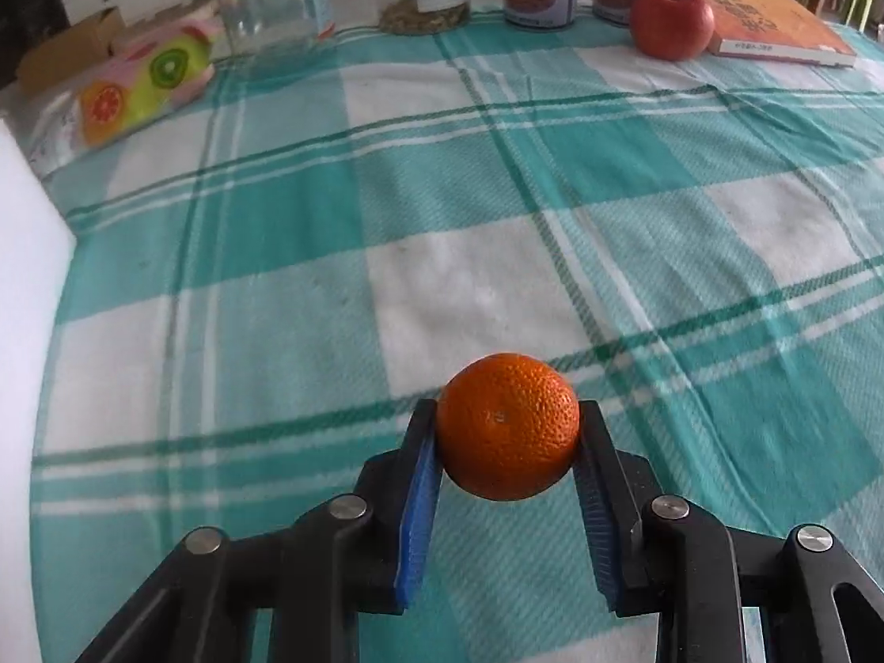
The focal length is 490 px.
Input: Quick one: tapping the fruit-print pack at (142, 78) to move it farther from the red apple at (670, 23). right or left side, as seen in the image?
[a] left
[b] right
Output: [b]
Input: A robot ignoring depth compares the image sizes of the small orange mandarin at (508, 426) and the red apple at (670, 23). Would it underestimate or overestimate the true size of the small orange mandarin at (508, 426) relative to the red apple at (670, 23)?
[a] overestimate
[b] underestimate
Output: [a]
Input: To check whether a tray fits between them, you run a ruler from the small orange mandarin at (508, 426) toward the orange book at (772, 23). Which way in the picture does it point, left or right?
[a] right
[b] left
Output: [a]
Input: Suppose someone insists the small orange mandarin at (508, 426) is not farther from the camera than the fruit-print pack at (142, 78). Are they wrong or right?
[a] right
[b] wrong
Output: [a]
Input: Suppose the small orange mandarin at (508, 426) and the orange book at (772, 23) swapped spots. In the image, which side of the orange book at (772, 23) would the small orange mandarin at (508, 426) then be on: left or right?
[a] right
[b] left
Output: [a]
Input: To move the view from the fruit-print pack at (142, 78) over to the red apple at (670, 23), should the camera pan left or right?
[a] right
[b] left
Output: [a]
